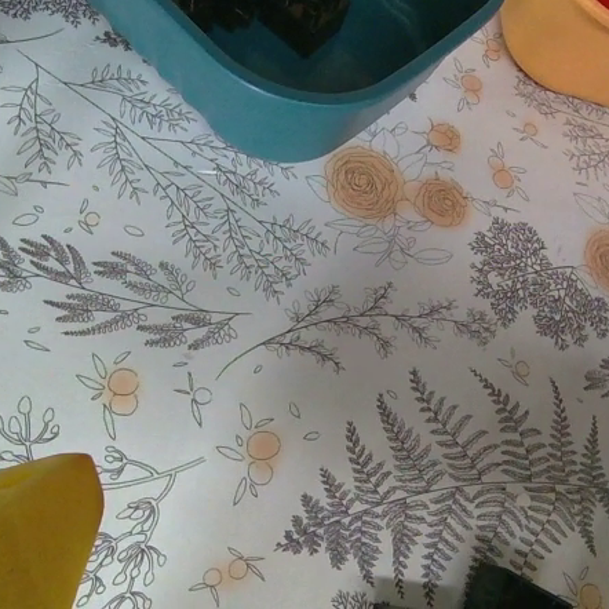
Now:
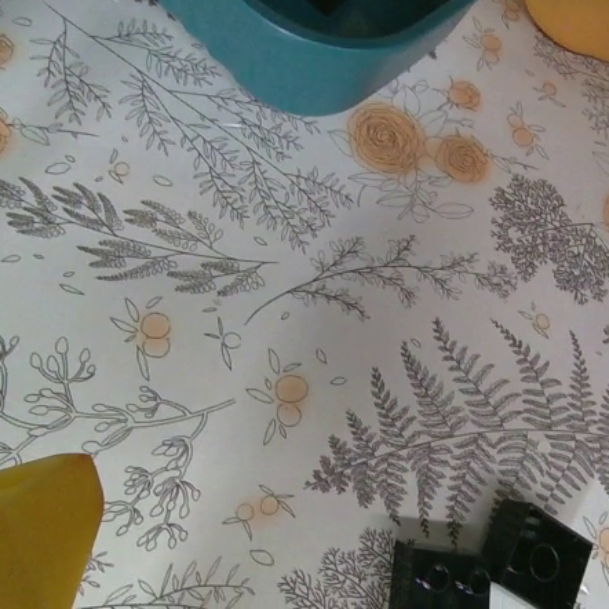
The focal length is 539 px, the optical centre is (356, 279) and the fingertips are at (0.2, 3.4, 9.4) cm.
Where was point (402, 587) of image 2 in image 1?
out of view
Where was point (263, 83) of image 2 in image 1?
[238, 132]
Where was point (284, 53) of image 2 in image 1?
[256, 107]
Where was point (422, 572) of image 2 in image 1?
out of view
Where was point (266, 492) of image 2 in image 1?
[235, 555]
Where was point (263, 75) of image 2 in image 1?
[237, 125]
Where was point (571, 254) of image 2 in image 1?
[551, 298]
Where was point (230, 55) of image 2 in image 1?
[204, 104]
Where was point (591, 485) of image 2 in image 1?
[572, 539]
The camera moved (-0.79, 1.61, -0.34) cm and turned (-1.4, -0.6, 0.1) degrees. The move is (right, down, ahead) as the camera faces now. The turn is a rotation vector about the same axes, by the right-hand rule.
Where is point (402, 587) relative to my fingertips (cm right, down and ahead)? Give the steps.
In image 1: out of view, so can't triangulate
Depth ≈ 19.1 cm
Right of the camera ≈ 1.7 cm
Down from the camera ≈ 11.1 cm
From the fingertips = (right, down, depth) - fingertips = (1.7, 11.1, 19.1) - (0.2, 3.4, 9.4) = (1.5, 7.7, 9.7) cm
Between the fingers? no
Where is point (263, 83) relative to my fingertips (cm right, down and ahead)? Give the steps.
In image 1: (238, 132)
Lens distortion: small
Without the rotation = (238, 132) rotated by (1.4, 0.6, -0.1) degrees = (243, 118)
Disparity in y = 118 - 83 = 35 px
Pixels from centre = 118 - 279 = -161 px
Depth = (focal length × move down - pixels from centre × move ahead) / disparity = (539 × 1.61 - (-161) × (-0.34)) / 35 = (867.79 - 54.74) / 35 = 813.05 / 35 = 23.2 cm
Right of the camera = (x - centre x) × depth / focal length = (263 - 356) × 23.2 / 539 = -4.0 cm
Down from the camera = (y - centre y) × depth / focal length = (83 - 279) × 23.2 / 539 = -8.4 cm
From the fingertips = (right, down, depth) - fingertips = (-4.0, -8.4, 23.2) - (0.2, 3.4, 9.4) = (-4.2, -11.8, 13.8) cm
Between the fingers? no
